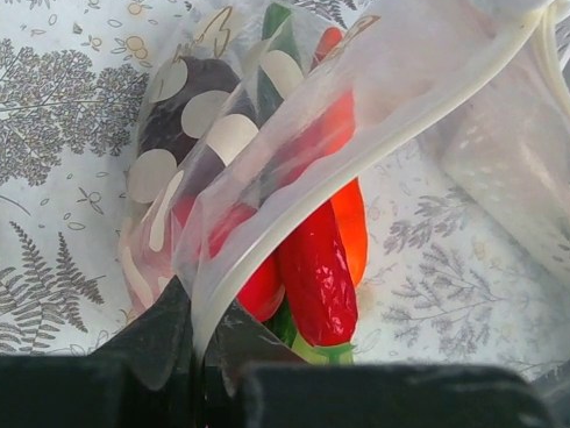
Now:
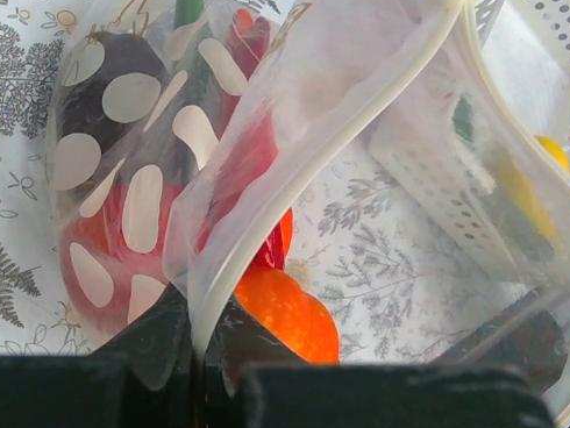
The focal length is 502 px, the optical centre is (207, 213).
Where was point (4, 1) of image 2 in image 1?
[78, 31]
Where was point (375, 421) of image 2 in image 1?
on the gripper
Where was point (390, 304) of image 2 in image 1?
[463, 328]
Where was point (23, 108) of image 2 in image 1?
[93, 128]
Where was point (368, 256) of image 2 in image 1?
[439, 277]
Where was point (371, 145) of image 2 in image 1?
[444, 162]
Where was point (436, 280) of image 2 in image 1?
[519, 305]
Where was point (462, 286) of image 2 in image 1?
[550, 313]
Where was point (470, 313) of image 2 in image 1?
[560, 343]
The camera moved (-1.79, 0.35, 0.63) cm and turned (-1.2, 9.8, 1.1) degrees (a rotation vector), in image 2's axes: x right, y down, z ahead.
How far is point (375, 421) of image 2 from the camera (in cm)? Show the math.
In image 1: it moves with the camera, so can't triangulate
Estimated depth ≈ 3.1 cm
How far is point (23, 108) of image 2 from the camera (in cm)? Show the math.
In image 1: (93, 128)
Lens distortion: small
Corrected for the turn = (93, 128) rotated by (1.2, -9.8, -1.1) degrees = (-4, 115)
Disparity in x = -4 − 23 = -27 px
Pixels from centre = -4 − 207 = -211 px
Depth = (focal length × move right − pixels from centre × move ahead) / disparity = (502 × (-1.79) − (-211) × 0.63) / (-27) = (-898.58 − (-132.93)) / (-27) = -765.65 / (-27) = 28.4 cm
